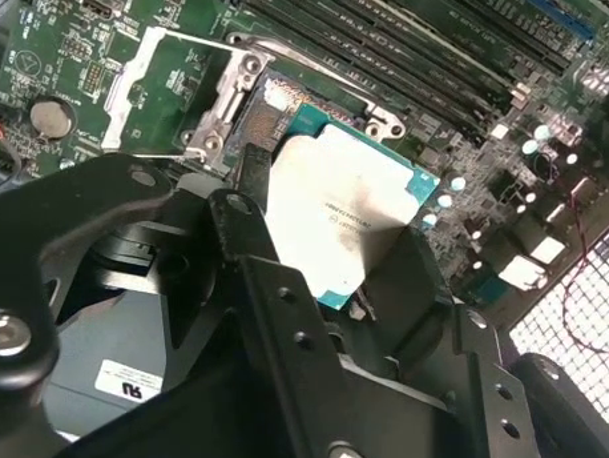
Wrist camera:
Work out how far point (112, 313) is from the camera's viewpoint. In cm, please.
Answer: 24 centimeters
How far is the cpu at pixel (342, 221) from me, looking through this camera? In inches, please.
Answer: 6 inches
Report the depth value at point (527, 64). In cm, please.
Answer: 27 centimeters
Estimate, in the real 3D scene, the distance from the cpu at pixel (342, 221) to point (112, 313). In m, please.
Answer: 0.15 meters
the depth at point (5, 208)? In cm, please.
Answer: 8 centimeters
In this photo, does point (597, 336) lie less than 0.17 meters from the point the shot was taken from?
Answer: no
